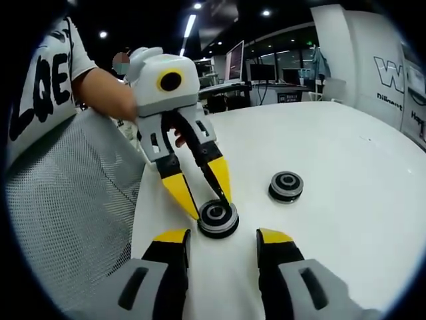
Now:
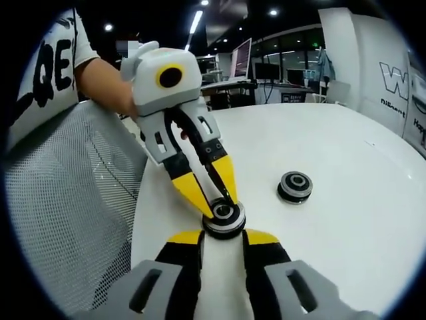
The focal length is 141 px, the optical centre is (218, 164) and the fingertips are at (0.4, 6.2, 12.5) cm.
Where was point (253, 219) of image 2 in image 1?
[245, 218]
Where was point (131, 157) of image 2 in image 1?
[129, 164]
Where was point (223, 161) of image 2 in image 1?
[218, 162]
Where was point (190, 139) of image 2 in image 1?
[187, 142]
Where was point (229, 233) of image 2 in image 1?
[221, 232]
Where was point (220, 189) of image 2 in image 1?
[215, 189]
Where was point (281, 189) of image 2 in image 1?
[271, 189]
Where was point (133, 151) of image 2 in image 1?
[131, 158]
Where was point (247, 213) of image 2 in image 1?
[240, 213]
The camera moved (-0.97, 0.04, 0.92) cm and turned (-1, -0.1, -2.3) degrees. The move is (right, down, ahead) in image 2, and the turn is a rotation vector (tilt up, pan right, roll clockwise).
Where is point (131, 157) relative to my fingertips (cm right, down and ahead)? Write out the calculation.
Match in image 1: (129, 164)
Lens distortion: too large to triangulate
Depth by eye ≈ 25.0 cm
Right of the camera ≈ -17.9 cm
Down from the camera ≈ -1.3 cm
Offset = (right, down, depth) - fingertips = (-17.9, -1.3, 25.0) - (0.4, 6.2, 12.5) = (-18.3, -7.5, 12.5) cm
If I closed now, would that point be between the fingertips? no
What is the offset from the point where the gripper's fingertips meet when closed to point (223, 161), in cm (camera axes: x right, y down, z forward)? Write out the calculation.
Match in image 1: (218, 162)
Lens distortion: small
Corrected for the turn = (218, 162) rotated by (1, 0.1, 2.3) degrees = (218, 160)
Shift in x = 218 - 223 = -5 px, too small to triangulate
Depth by eye ≈ 13.9 cm
Right of the camera = (x - centre x) * depth / focal length = (223 - 218) * 13.9 / 141 = 0.5 cm
Down from the camera = (y - centre y) * depth / focal length = (161 - 164) * 13.9 / 141 = -0.3 cm
Offset = (right, down, depth) - fingertips = (0.5, -0.3, 13.9) - (0.4, 6.2, 12.5) = (0.1, -6.5, 1.4) cm
If I closed now, would that point be between the fingertips? no
